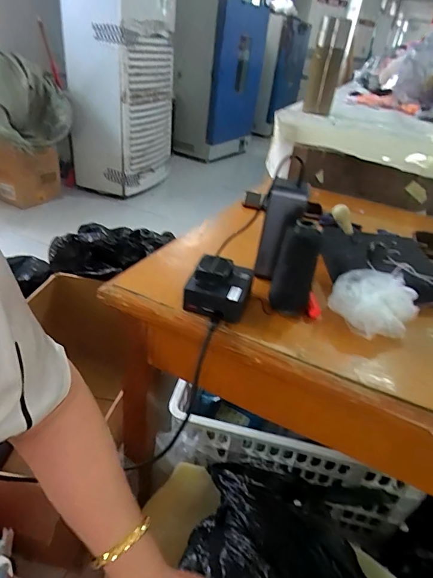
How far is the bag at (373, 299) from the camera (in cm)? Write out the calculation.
Edges: (328, 307), (418, 307)
Real span: about 10.8 cm
Span in pixels = 418 - 328 = 90 px
Focal length: about 380 px
Distance = focal length * real span / span in pixels = 380 * 10.8 / 90 = 45.6 cm
